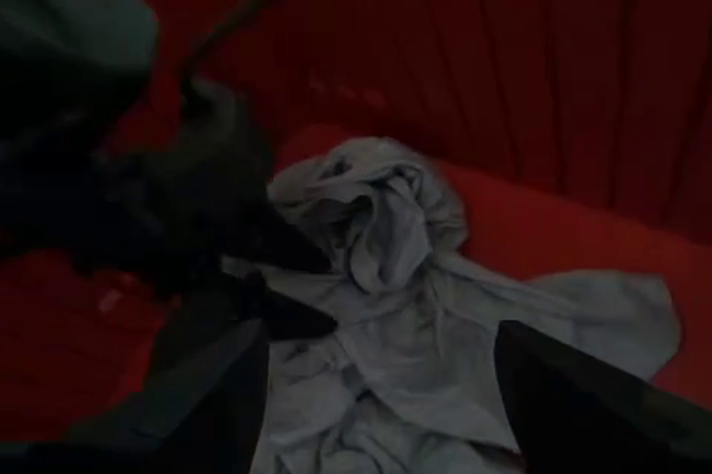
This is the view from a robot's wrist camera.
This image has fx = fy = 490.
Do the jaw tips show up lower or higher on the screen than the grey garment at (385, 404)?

higher

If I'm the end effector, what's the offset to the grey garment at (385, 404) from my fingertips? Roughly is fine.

19 mm right / 134 mm down / 153 mm forward

